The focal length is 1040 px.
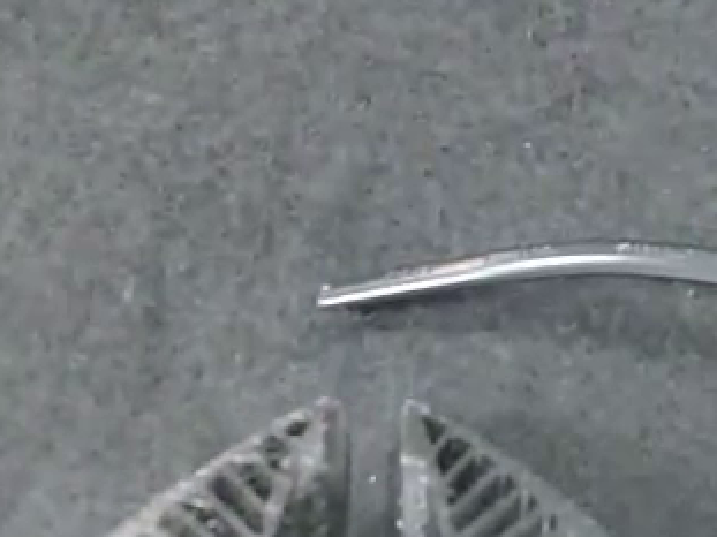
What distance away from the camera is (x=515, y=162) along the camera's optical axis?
0.16 meters

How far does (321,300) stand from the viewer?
0.16 meters

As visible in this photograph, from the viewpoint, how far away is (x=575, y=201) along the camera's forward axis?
0.522 feet

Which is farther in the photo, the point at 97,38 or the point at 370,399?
the point at 97,38

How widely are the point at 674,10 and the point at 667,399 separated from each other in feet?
0.20

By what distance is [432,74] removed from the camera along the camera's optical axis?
0.16 meters

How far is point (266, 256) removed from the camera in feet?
0.52

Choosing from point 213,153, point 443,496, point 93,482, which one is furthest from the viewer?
point 213,153

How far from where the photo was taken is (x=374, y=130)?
6.34 inches

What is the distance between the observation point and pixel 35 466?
0.470 ft

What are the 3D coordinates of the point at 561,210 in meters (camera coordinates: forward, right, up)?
(0.159, 0.031, 0.009)

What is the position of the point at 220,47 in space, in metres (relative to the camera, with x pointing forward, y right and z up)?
(0.162, -0.021, 0.034)

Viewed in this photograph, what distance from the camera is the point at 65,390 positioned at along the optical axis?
0.513ft

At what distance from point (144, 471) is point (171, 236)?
37 mm

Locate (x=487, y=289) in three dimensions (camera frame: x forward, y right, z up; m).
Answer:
(0.158, 0.020, -0.003)

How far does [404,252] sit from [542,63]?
0.121 ft

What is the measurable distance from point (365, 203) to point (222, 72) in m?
0.03

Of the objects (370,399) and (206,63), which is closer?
(370,399)

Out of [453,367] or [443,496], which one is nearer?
[443,496]

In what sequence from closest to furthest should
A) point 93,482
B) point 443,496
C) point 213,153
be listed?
point 443,496 < point 93,482 < point 213,153

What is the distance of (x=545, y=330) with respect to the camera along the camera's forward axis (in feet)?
0.51

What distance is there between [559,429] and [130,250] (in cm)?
6.8

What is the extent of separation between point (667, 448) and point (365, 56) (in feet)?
0.25
